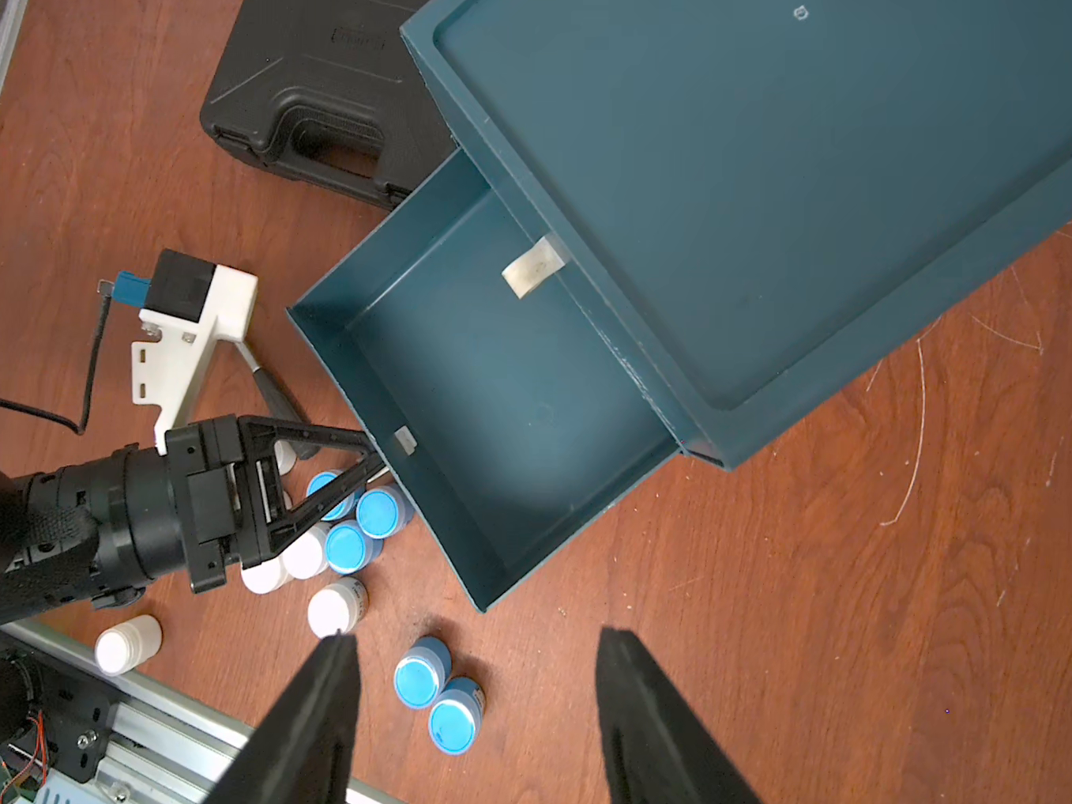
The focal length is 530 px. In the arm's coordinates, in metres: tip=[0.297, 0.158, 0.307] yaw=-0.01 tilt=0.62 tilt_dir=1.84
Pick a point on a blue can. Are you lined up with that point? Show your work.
Blue can: at (457, 713)
Where the gripper would land if it went straight down: (563, 508)
Gap right in the image ≈ -0.073 m
Gap up in the image ≈ -0.130 m
Image right, in the arm's axes = (cos(yaw), sin(yaw)) = (cos(-0.01), sin(-0.01)) = (1.000, -0.010)
Image up, in the arm's axes = (-sin(yaw), cos(yaw)) = (0.010, 1.000)
Move = gap right * image right + gap up * image up = -0.073 * (1.000, -0.010) + (-0.130) * (0.010, 1.000) = (-0.074, -0.129) m
Goal = tip + move = (0.297, 0.158) + (-0.074, -0.129) = (0.223, 0.029) m
Length of the move = sqrt((-0.074)^2 + (-0.129)^2) = 0.149 m
Lined up (within 0.02 m)? 0.149 >= 0.02, so no
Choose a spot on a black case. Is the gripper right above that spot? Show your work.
Black case: at (320, 110)
Where the gripper would land if it went straight down: (563, 508)
Gap right in the image ≈ -0.173 m
Gap up in the image ≈ 0.260 m
Image right, in the arm's axes = (cos(yaw), sin(yaw)) = (cos(-0.01), sin(-0.01)) = (1.000, -0.010)
Image up, in the arm's axes = (-sin(yaw), cos(yaw)) = (0.010, 1.000)
Move = gap right * image right + gap up * image up = -0.173 * (1.000, -0.010) + 0.260 * (0.010, 1.000) = (-0.170, 0.262) m
Goal = tip + move = (0.297, 0.158) + (-0.170, 0.262) = (0.127, 0.420) m
Length of the move = sqrt((-0.170)^2 + 0.262^2) = 0.312 m
Lined up (within 0.02 m)? 0.312 >= 0.02, so no
